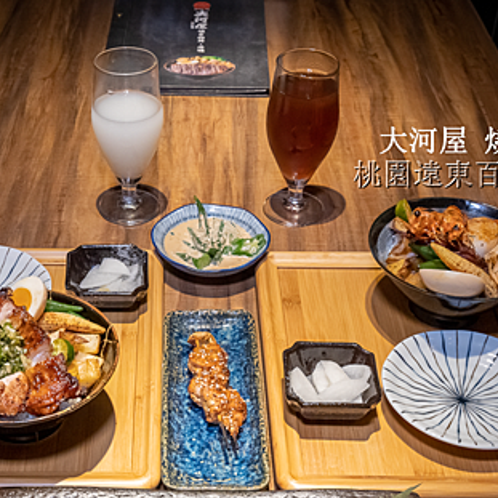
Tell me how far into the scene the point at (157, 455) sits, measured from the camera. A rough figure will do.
0.83 m.
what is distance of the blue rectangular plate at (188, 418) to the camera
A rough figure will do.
0.87 m.
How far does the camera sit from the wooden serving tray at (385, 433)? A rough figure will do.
0.86 m.
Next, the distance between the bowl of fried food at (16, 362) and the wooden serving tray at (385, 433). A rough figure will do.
0.32 m.
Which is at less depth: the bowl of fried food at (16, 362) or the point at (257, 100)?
The bowl of fried food at (16, 362).
